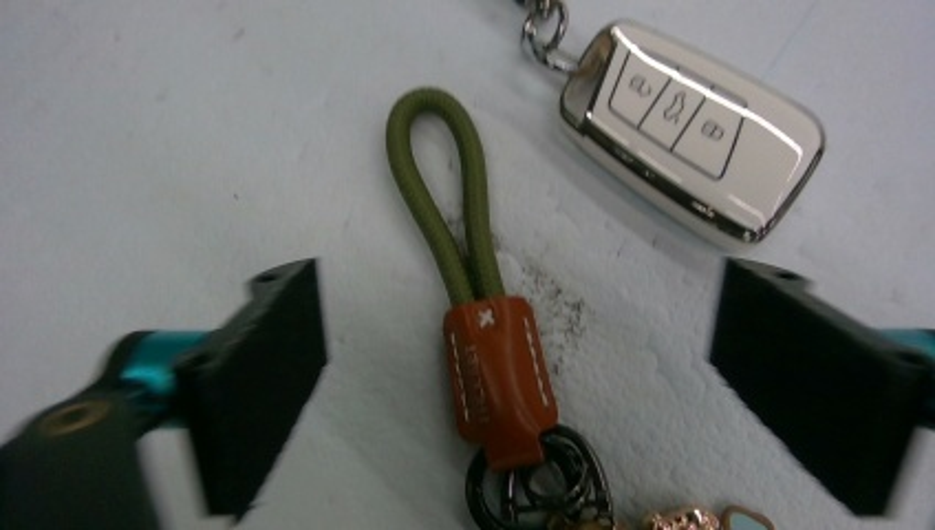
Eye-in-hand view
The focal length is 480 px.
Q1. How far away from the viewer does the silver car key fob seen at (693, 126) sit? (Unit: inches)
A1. 4.8 inches

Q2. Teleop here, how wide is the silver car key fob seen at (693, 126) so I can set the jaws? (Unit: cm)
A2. 4.0 centimeters

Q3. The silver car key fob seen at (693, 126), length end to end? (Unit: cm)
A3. 6.4 centimeters

